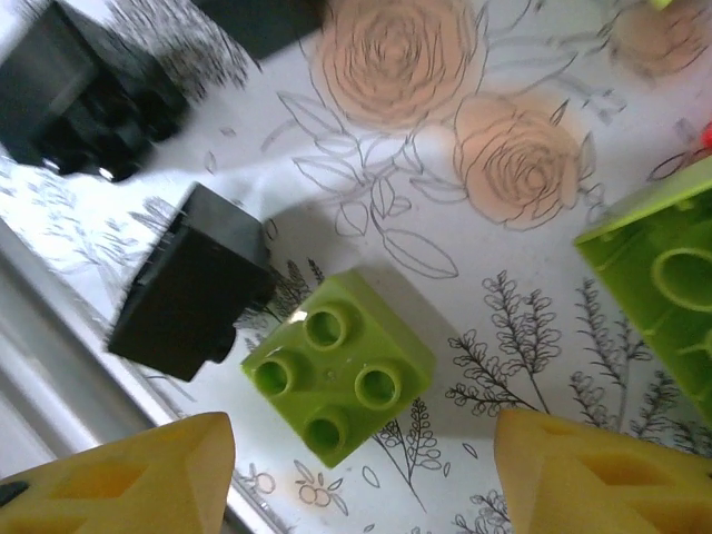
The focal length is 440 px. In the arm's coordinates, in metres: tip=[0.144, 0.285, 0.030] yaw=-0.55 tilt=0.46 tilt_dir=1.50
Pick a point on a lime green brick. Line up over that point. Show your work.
Lime green brick: at (342, 366)
Where the gripper would land: (364, 432)
Gap right in the picture ≈ -0.004 m
Gap up in the picture ≈ 0.014 m
Picture right, in the arm's axes = (cos(yaw), sin(yaw)) = (cos(-0.55), sin(-0.55)) = (0.853, -0.523)
Picture up, in the arm's axes = (-sin(yaw), cos(yaw)) = (0.523, 0.853)
Move = gap right × picture right + gap up × picture up = -0.004 × (0.853, -0.523) + 0.014 × (0.523, 0.853) = (0.004, 0.014) m
Target = tip + move = (0.144, 0.285) + (0.004, 0.014) = (0.148, 0.299) m
Distance to move = √(0.004² + 0.014²) = 0.015 m
Lined up before the move (within 0.02 m)? 0.015 < 0.02, so yes
